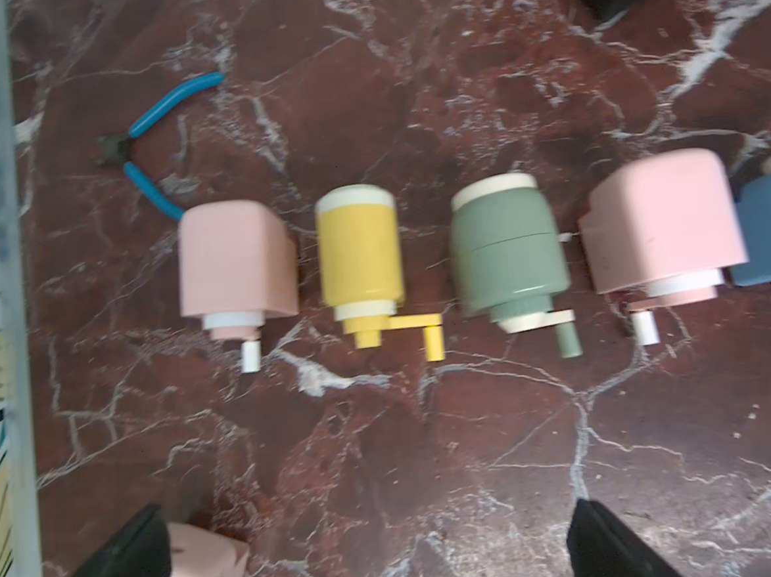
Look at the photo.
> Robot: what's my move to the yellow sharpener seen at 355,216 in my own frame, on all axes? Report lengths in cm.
0.8 cm to the left / 0.1 cm up / 17.1 cm forward
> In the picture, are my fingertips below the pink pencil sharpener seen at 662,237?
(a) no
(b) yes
b
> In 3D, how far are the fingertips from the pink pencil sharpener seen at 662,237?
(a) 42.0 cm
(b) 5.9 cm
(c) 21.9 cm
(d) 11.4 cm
c
